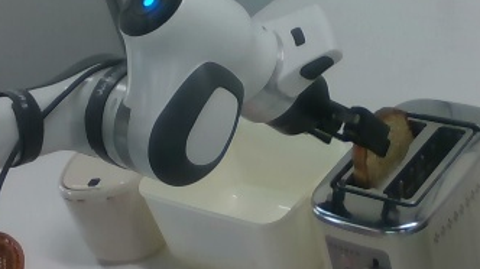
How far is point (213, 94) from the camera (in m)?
0.75
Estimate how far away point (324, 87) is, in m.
0.89
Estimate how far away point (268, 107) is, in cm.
83.6
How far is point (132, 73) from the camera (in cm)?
74.8
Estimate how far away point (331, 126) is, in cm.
91.5
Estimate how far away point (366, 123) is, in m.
0.90
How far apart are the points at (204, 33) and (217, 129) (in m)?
0.08
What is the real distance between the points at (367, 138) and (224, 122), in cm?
19.7
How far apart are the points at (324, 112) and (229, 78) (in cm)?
15.6
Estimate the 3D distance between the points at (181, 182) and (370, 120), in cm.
23.0
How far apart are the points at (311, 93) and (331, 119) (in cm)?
4.4
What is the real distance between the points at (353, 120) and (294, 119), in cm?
6.2
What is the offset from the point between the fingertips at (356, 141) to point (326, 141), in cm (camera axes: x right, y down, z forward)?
-3.4, 0.0, 2.1
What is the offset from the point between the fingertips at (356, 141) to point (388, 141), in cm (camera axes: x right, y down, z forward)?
3.1, 0.0, -4.2
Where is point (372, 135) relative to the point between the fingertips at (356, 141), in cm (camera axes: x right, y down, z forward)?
0.8, -0.6, -9.9
